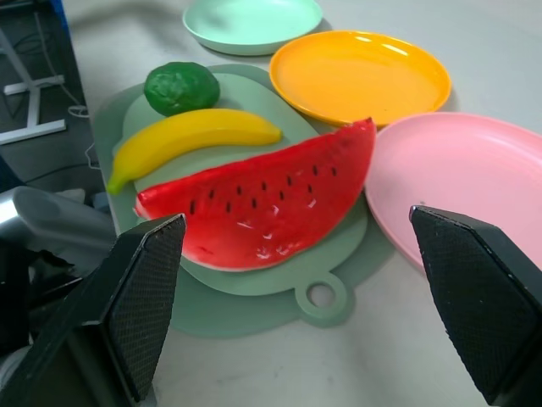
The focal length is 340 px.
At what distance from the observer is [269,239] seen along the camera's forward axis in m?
0.218

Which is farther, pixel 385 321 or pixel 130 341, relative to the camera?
pixel 385 321

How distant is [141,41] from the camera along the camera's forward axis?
0.467 meters

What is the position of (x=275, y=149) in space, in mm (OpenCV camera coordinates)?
(8, -49, 313)

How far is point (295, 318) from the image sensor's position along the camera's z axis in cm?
21.3

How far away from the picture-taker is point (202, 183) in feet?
0.611

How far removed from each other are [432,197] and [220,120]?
0.190 meters

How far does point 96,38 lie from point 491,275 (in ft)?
1.839

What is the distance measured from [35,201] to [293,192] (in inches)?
15.91

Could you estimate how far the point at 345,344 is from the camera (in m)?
0.203

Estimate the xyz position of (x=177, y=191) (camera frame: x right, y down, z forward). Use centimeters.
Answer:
(-4.9, -0.6, 18.3)

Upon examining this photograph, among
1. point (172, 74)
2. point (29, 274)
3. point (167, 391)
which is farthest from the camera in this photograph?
point (29, 274)

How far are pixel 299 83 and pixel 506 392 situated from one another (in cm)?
36.4

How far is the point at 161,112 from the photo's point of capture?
321 mm

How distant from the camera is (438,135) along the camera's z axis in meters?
0.308

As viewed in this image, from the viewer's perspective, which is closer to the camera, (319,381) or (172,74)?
(319,381)

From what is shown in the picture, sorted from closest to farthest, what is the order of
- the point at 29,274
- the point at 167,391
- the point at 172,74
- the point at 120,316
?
the point at 120,316 < the point at 167,391 < the point at 172,74 < the point at 29,274

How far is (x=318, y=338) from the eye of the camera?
206mm

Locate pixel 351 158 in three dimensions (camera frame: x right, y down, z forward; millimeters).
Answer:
(56, -29, 221)

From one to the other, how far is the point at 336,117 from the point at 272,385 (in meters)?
0.253

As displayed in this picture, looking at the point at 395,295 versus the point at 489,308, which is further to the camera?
the point at 395,295

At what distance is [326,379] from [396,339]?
0.165 feet

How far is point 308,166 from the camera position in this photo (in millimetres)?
209
